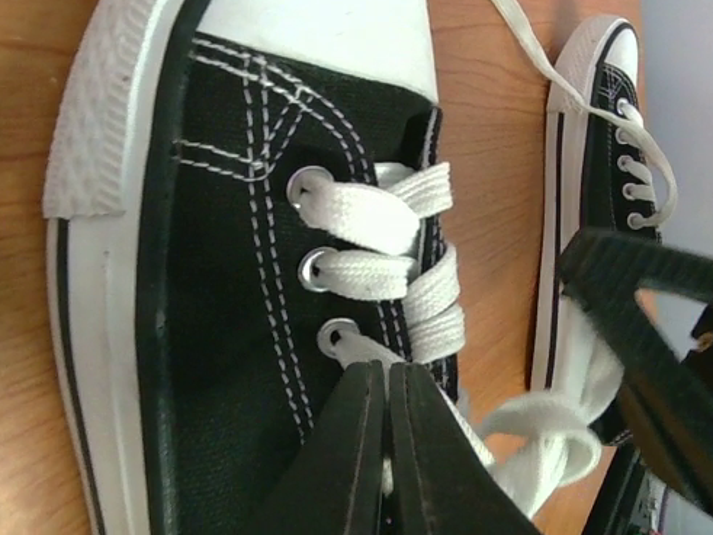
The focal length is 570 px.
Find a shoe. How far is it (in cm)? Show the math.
Location: (249, 189)
Opposite edges: (44, 208), (446, 168)
Size in the image = sqrt((446 - 44)**2 + (208 - 168)**2) = 404 px
Actual size ~ 7.9 cm
Distance from the camera = focal length * actual size / size in the image = 570 * 7.9 / 404 = 11.1 cm
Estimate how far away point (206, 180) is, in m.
0.099
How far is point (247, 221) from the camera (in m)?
0.105
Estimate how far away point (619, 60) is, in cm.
33.8
